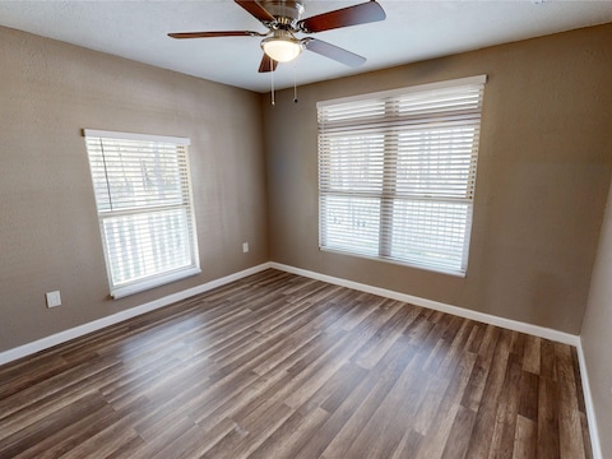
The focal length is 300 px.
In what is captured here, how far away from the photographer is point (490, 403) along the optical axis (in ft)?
5.74

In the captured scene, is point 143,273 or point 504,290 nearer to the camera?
point 504,290

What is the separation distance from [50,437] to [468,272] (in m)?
3.16

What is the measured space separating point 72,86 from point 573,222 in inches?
162

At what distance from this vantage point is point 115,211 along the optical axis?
9.75ft

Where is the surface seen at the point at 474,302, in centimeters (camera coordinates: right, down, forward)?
(163, 70, 271)

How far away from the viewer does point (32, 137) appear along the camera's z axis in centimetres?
250

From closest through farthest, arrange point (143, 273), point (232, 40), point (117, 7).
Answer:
point (117, 7) < point (232, 40) < point (143, 273)

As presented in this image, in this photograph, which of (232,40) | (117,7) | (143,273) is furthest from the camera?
(143,273)

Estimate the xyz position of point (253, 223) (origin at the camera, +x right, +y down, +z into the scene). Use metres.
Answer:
(-0.69, -0.08, 4.21)

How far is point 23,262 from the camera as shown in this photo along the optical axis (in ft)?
8.34

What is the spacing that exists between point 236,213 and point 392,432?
303 centimetres

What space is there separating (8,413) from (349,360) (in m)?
2.12

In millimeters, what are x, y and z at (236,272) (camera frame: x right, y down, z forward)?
(-880, 564, 4077)

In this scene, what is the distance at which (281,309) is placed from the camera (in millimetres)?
3177

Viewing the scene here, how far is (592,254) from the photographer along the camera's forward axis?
2060 millimetres

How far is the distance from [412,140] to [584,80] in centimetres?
133

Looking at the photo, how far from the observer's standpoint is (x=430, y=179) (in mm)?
2818

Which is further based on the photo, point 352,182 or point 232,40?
point 352,182

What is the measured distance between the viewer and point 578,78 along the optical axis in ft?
6.51

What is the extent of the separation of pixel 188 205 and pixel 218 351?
1.71m

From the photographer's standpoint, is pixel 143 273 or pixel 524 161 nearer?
pixel 524 161

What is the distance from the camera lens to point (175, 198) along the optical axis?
11.1ft
